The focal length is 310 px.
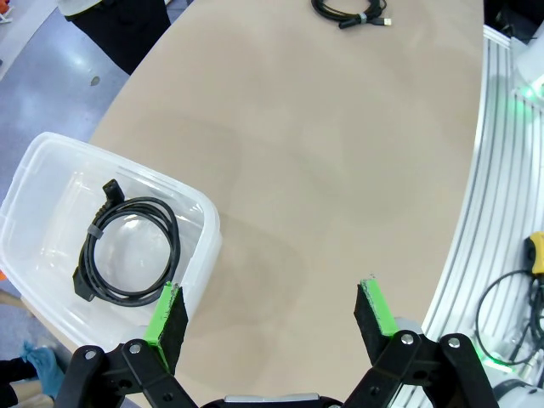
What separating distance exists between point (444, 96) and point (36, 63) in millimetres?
2990

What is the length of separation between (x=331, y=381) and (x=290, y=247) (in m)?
0.18

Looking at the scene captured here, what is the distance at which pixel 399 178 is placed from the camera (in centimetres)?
40.0

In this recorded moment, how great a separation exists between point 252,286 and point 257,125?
9.05 inches

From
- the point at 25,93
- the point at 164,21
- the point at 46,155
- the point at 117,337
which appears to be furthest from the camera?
the point at 25,93

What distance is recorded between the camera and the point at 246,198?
16.33 inches

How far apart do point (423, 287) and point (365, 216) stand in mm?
124

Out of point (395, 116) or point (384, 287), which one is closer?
point (384, 287)

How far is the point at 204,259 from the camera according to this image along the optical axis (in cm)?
29.2

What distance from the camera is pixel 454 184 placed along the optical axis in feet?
1.27

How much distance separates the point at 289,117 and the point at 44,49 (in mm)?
2862

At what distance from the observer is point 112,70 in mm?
1692

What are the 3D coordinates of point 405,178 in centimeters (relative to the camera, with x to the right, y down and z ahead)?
(18.6, -4.5, 39.9)

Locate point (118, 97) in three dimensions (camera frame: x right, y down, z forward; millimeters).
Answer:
(-280, -207, 492)

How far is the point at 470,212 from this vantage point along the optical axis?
518 mm

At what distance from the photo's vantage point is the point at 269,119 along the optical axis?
443 millimetres

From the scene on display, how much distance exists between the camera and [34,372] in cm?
109.7

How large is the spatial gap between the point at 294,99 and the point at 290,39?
0.13 m

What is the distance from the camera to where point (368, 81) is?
0.44 m

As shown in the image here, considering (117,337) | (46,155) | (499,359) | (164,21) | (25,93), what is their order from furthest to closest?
(25,93) > (164,21) > (499,359) > (46,155) > (117,337)

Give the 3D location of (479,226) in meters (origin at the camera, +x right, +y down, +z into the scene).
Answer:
(0.408, 0.032, 0.509)

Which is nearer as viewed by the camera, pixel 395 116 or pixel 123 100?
pixel 395 116

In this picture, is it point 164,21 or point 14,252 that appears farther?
point 164,21
